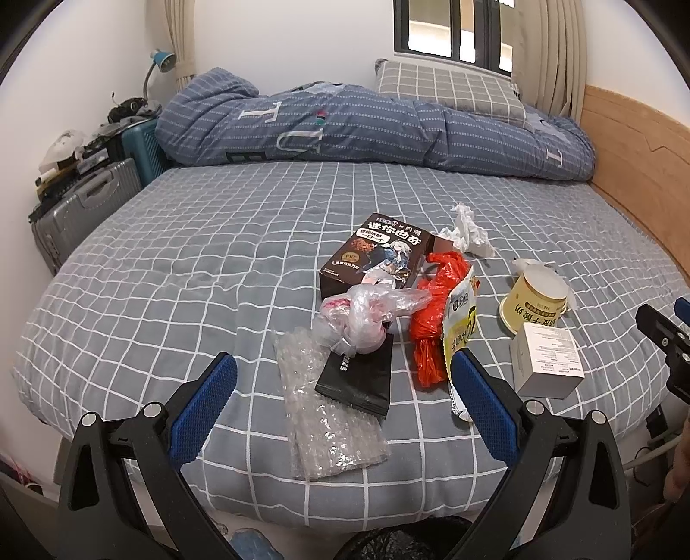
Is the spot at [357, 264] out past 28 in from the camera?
No.
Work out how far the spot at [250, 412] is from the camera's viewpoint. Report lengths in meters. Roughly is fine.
Roughly 0.20 m.
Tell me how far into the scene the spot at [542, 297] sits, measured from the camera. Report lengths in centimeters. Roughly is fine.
Roughly 22 cm.
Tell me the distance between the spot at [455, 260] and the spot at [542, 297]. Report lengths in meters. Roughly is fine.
Roughly 0.11 m.
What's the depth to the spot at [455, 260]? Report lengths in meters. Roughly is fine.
Roughly 0.30 m.
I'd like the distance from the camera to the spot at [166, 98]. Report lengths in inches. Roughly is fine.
Roughly 31 in.
